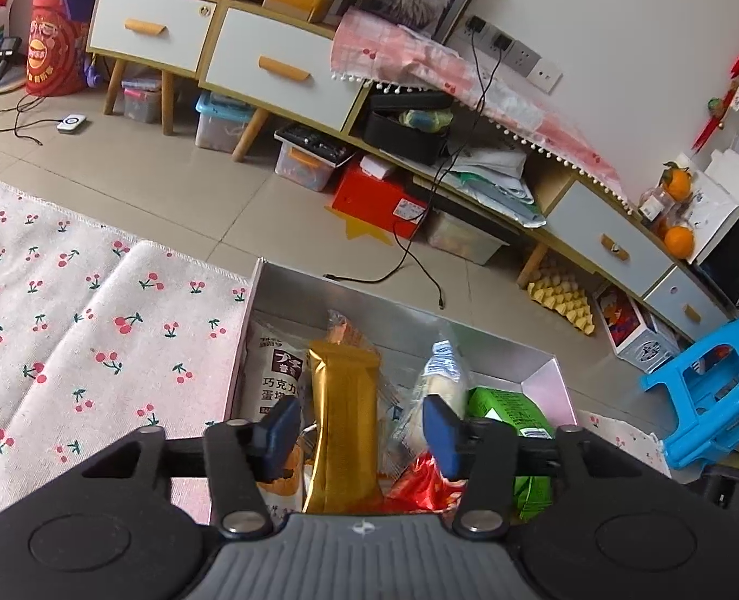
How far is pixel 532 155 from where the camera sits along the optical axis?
40.50 inches

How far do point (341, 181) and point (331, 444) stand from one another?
3.067ft

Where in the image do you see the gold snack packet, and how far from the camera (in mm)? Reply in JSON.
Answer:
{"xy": [343, 418], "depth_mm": 185}

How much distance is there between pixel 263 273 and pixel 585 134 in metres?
1.178

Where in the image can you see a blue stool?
[717,391]

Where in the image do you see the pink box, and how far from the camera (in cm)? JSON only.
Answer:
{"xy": [392, 321], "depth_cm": 27.3}

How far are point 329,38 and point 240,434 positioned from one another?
0.870m

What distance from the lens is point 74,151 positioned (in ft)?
2.435

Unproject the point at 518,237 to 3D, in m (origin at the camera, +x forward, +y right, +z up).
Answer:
(1.024, 0.398, 0.169)

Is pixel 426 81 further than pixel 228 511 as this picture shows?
Yes

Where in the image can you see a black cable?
[419, 261]

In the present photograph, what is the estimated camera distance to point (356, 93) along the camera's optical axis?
809 millimetres

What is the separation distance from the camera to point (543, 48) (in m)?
0.896

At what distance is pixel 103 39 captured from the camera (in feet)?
2.314

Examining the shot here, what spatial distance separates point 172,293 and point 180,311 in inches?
0.61

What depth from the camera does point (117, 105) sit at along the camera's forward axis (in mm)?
887

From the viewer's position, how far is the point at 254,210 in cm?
87.4

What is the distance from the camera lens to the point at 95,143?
0.791 meters

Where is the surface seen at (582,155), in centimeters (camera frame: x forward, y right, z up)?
(86.5, 53.5, 36.5)

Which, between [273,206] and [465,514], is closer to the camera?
[465,514]

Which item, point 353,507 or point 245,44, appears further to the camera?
point 245,44
